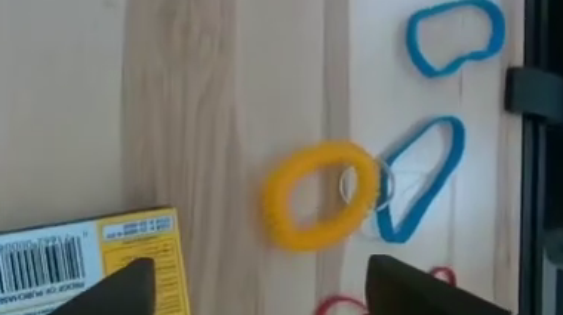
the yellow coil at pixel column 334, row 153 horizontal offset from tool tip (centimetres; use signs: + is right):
3.7
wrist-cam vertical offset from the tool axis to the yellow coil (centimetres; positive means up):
0.1
